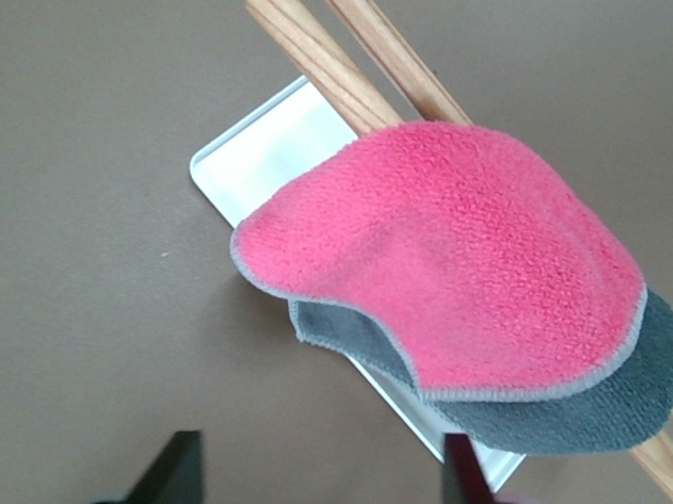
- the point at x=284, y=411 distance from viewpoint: 28.7 cm.
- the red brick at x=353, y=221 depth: Not found.
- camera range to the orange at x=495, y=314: No orange visible.
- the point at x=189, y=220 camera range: 29.2 cm.
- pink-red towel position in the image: x=457, y=253
